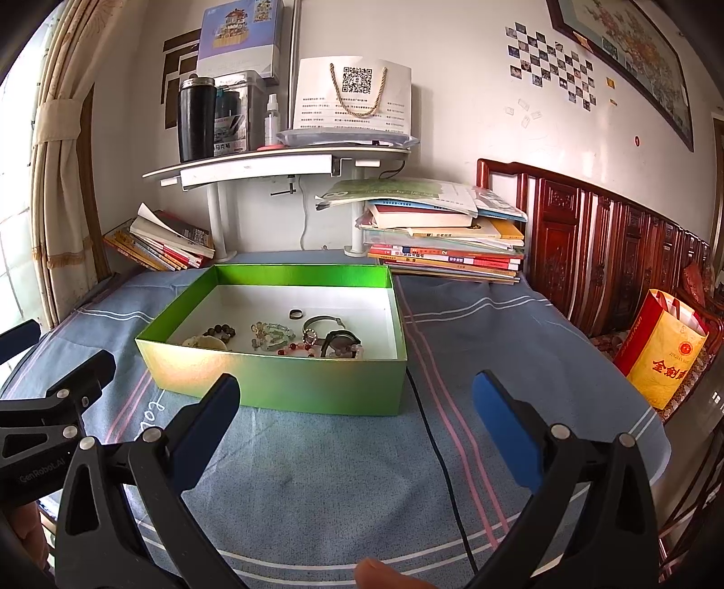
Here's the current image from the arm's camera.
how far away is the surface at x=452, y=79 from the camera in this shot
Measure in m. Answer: It's roughly 0.534 meters from the lens.
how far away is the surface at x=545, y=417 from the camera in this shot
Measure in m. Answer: It's roughly 0.226 meters from the lens.
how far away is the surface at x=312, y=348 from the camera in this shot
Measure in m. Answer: It's roughly 0.336 meters from the lens.
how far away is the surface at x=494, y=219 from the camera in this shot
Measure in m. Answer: It's roughly 0.503 meters from the lens.
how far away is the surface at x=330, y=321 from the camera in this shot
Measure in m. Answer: It's roughly 0.394 meters from the lens.
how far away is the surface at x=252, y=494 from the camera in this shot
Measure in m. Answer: It's roughly 0.169 meters from the lens.
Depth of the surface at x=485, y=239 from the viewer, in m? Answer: About 0.459 meters from the camera.
